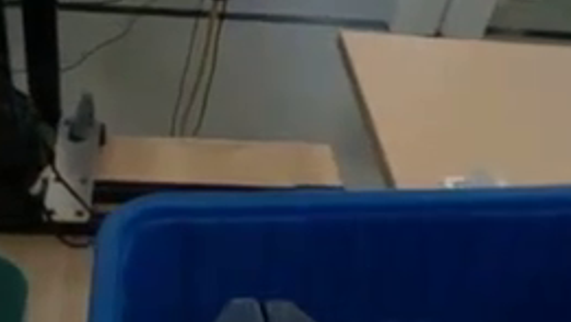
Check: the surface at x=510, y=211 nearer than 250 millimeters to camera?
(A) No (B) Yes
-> A
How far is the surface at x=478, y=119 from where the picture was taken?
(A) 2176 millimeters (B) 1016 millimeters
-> B
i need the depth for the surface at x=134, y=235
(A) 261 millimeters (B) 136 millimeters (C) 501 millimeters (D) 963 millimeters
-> C
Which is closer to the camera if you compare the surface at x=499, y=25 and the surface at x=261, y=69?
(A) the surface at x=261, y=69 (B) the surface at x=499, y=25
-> A
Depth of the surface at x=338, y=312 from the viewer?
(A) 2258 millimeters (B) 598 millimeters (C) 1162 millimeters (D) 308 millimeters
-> B
